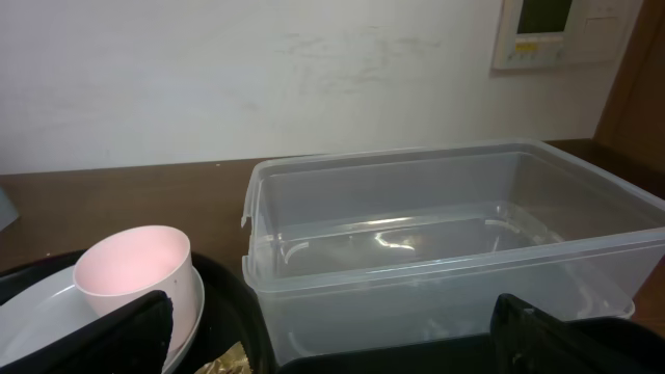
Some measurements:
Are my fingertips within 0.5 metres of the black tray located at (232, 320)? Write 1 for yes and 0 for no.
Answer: 1
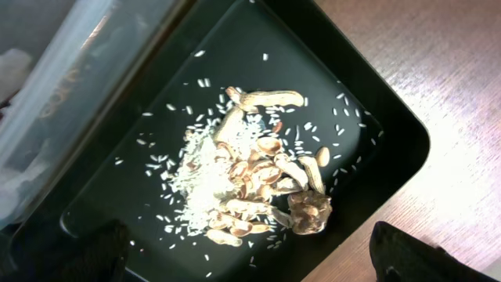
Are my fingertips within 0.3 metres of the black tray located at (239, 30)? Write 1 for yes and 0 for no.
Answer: 1
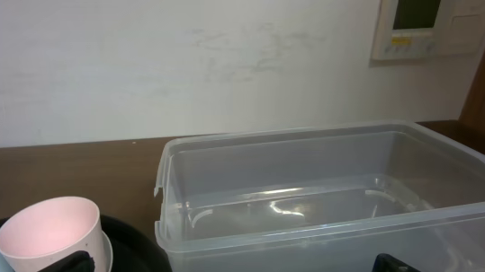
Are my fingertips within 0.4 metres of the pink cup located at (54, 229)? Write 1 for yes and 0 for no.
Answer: 1
